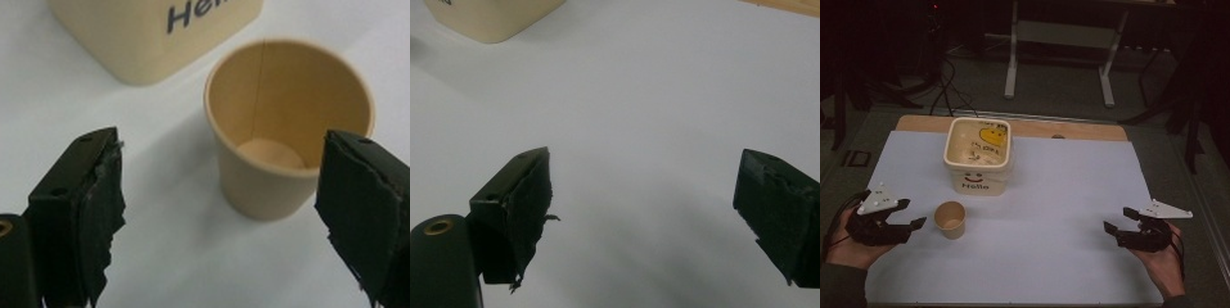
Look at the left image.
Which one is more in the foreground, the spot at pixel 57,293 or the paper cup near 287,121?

Should be the spot at pixel 57,293.

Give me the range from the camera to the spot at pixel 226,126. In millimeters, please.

Around 219 mm.

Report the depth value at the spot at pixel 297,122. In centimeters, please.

I'd say 22.3 cm.

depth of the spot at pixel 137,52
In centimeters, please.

Its depth is about 24.1 cm.

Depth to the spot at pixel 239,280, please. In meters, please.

Maybe 0.210 m.

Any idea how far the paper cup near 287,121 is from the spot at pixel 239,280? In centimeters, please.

Estimated: 9.4 cm.

